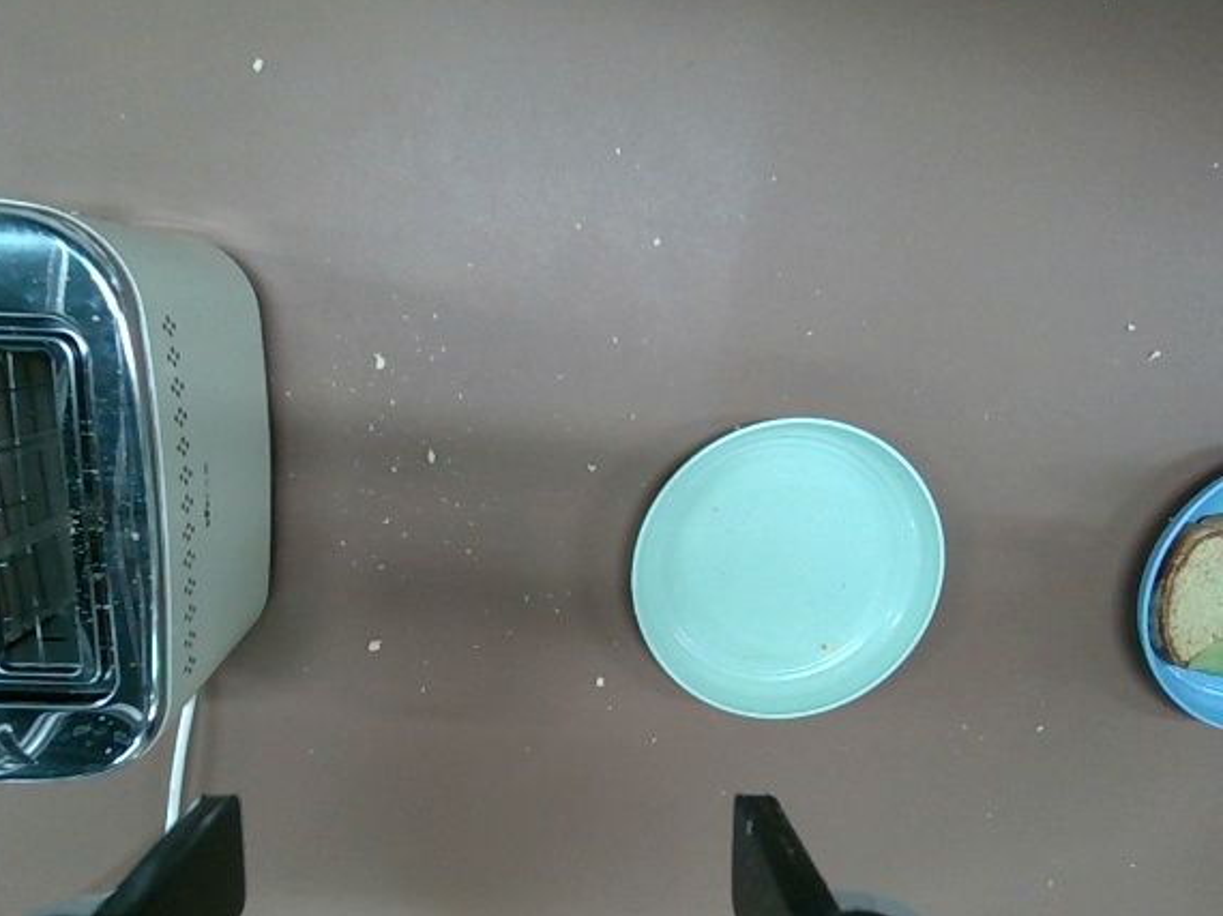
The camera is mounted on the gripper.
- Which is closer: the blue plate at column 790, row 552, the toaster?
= toaster
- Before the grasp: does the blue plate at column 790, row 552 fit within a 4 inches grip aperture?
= no
